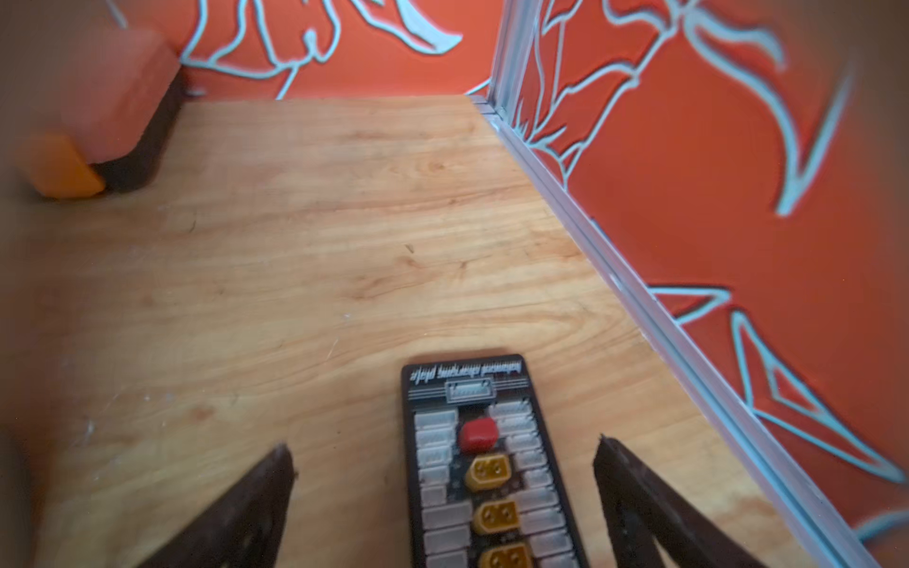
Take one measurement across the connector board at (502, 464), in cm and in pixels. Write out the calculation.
True size ≈ 6.7 cm
Edges: (407, 470), (555, 461)
Size in pixels = √((555 - 407)² + (470 - 461)²) = 148 px
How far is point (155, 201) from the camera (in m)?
0.24
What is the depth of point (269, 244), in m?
0.23
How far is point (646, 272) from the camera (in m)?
0.31
